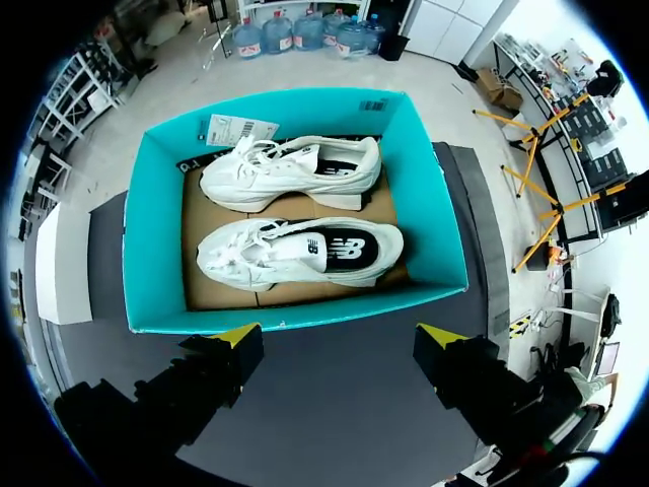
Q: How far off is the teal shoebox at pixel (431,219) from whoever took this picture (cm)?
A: 25.8
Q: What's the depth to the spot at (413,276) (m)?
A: 0.327
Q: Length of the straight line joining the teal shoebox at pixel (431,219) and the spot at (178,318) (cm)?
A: 37.1
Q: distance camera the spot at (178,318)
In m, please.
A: 0.225
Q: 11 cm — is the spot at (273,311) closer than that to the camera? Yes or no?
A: no
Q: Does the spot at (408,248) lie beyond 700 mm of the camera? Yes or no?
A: no
